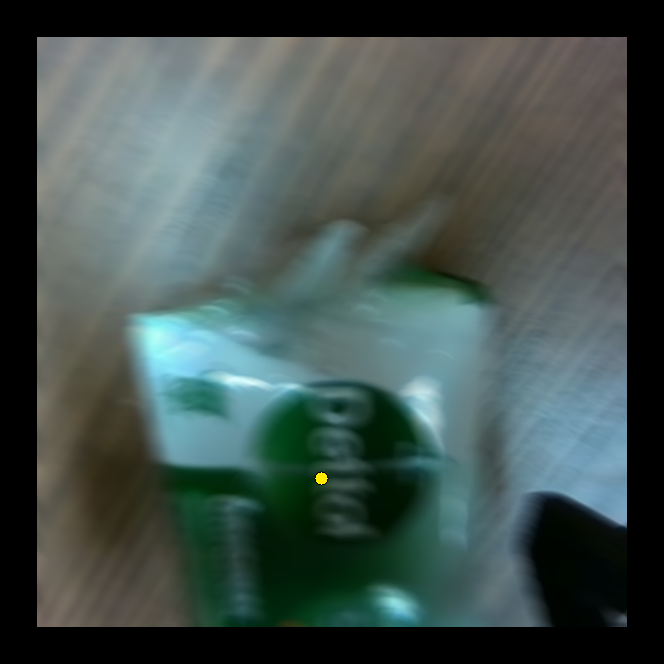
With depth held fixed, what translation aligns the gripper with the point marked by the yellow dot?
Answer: right by 0.9 cm; up by 1.5 cm
